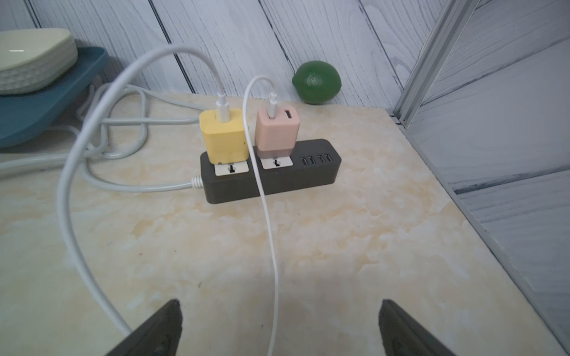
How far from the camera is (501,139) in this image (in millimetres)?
243

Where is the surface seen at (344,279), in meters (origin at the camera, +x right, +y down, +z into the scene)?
(0.054, 0.075, 0.174)

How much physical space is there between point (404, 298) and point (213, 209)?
7.45 inches

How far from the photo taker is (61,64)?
26.6 cm

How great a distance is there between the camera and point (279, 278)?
169 mm

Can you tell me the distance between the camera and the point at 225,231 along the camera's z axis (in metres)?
0.190

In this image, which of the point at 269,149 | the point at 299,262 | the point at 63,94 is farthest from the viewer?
the point at 63,94

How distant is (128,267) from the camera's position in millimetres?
162

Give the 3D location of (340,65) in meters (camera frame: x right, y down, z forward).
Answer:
(0.101, -0.196, 0.344)

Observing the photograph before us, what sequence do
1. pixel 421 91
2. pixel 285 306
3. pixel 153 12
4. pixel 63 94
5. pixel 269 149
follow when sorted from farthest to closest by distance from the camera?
pixel 421 91
pixel 153 12
pixel 63 94
pixel 269 149
pixel 285 306

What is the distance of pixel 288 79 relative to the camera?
357 millimetres

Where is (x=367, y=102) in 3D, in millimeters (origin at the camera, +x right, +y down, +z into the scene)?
(166, -154, 386)

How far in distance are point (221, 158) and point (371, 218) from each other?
0.169 m

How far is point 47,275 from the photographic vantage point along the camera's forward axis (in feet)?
0.502

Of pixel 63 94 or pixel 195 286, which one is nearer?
pixel 195 286

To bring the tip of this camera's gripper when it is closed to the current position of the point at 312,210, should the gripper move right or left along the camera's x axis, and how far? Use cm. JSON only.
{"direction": "right", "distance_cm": 2.8}

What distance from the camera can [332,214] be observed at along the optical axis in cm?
21.6

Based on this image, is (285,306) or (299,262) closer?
(285,306)

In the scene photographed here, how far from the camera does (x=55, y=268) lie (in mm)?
157

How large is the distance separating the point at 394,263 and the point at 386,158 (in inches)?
6.23

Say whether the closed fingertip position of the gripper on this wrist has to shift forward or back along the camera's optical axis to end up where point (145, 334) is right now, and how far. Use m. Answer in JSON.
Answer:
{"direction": "back", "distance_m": 0.024}

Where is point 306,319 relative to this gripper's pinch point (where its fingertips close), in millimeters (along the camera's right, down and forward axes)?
(14, 42, 57)

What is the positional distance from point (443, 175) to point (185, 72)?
0.451 m

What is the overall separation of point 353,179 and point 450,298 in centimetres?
14.0

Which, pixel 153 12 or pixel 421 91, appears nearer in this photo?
pixel 153 12

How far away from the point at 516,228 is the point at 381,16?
314 millimetres

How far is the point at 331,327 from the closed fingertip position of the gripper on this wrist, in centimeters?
8.0
